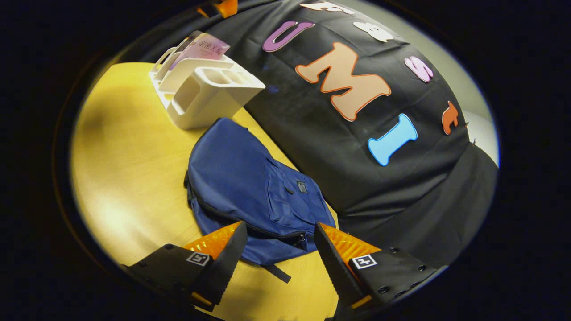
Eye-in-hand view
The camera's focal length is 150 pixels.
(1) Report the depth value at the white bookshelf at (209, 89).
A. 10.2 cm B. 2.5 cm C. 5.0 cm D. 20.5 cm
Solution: D
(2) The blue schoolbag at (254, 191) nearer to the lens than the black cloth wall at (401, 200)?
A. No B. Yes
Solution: B
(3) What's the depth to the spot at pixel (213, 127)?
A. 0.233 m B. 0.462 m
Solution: A
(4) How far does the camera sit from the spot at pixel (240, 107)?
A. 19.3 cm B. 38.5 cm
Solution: B
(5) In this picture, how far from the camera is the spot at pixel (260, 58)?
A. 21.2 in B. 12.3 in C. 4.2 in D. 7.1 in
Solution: A
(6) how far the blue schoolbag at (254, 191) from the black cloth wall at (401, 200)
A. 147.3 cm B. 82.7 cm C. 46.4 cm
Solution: B
